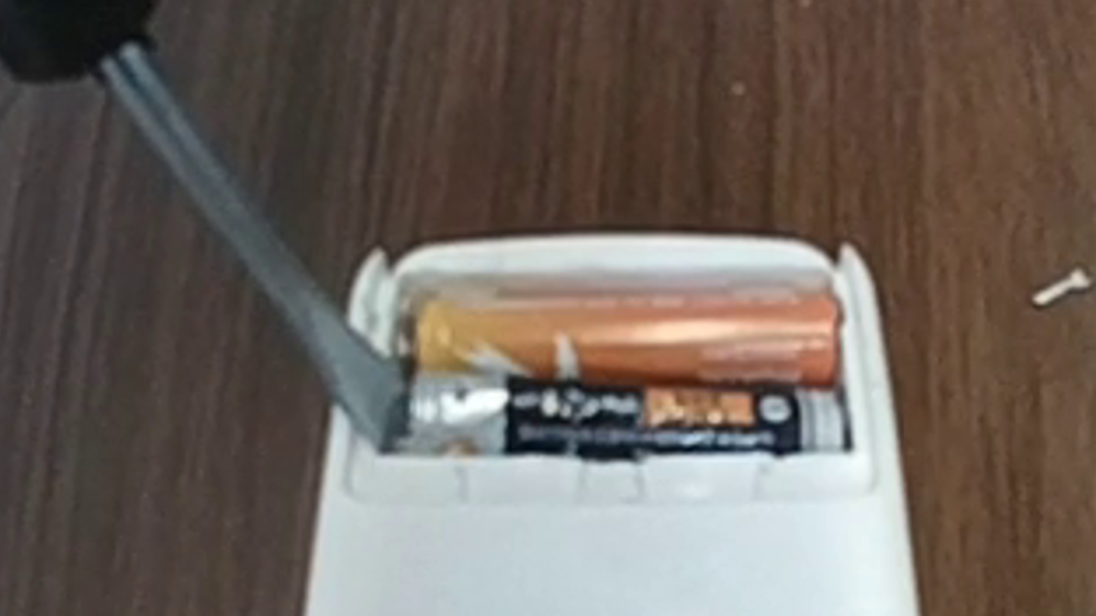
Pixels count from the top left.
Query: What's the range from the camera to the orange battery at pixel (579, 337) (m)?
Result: 0.117 m.
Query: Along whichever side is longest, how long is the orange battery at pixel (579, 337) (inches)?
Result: 1.7 in.
